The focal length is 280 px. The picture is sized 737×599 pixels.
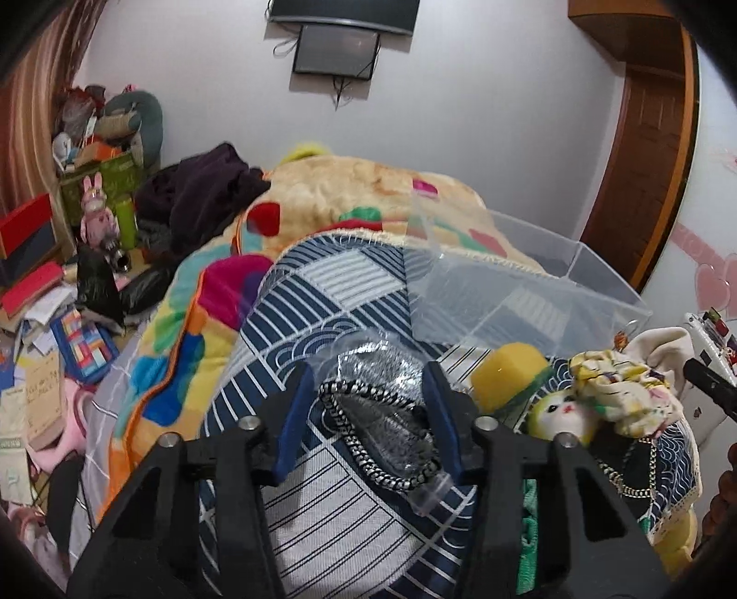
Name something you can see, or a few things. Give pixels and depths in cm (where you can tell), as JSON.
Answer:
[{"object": "small plush", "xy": [558, 414], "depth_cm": 12.3}, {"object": "floral cloth", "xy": [621, 392]}, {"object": "colourful blanket", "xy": [349, 202], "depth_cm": 63.2}, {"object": "yellow-green sponge", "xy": [506, 373], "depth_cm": 12.2}, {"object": "clear plastic bin", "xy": [520, 295]}, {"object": "blue patterned cloth", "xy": [322, 295], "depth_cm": 22.5}]

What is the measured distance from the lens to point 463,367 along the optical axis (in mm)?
188

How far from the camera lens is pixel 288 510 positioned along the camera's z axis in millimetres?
95

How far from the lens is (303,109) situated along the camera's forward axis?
46.73 inches

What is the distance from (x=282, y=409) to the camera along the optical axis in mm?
83

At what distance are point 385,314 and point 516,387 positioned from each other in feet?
0.39

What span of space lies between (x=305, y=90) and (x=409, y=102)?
1.783ft

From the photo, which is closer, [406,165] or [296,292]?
[296,292]

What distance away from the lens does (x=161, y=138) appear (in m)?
1.03

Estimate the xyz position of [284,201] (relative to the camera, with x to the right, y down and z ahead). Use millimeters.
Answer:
(-191, -219, 591)

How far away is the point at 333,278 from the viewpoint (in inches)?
9.70

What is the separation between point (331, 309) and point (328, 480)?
12.5 centimetres

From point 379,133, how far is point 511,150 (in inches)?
33.38

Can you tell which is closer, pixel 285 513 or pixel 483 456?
pixel 483 456

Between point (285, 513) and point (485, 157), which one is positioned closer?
point (285, 513)

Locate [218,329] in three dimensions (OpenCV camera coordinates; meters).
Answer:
(-0.211, 0.043, 0.355)

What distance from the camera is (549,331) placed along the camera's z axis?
192 millimetres

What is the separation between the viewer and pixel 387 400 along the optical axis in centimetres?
12.7
